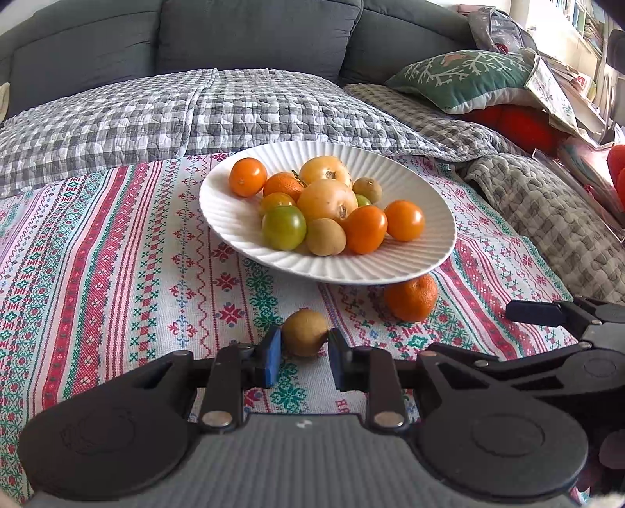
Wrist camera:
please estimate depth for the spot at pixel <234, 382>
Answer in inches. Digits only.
3.1
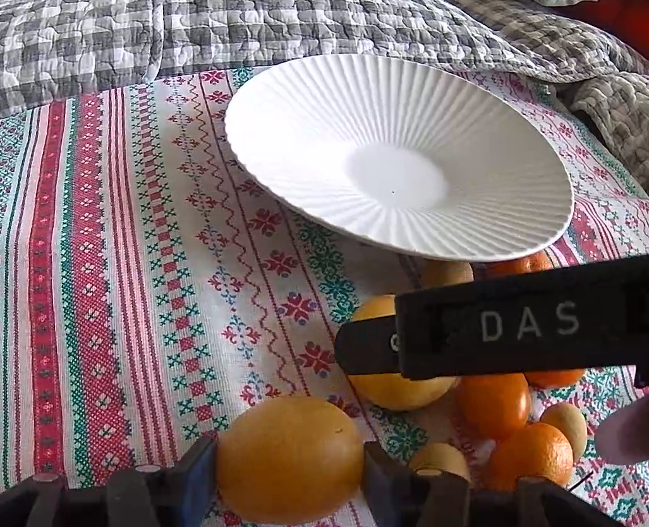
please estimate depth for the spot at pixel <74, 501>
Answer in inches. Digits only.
3.1
